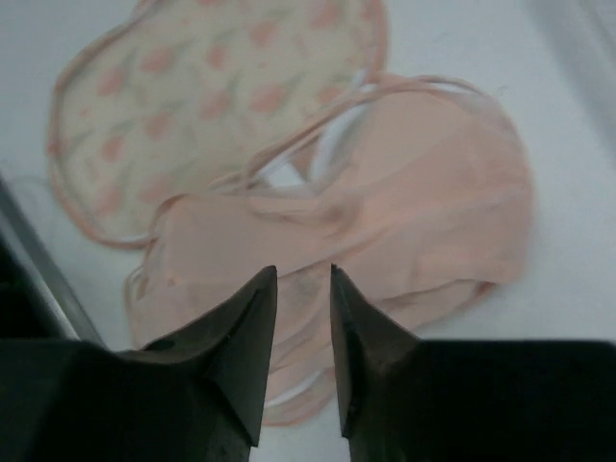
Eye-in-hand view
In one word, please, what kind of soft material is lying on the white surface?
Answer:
Fabric
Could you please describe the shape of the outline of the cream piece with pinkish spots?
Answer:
It has a rounded outline with a curved border.
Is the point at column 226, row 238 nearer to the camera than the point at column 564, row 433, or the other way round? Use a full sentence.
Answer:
Depth-wise, of the point at column 564, row 433 and the point at column 226, row 238, the nearer is the point at column 564, row 433.
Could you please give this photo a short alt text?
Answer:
Dark gripper above pale pink fabric
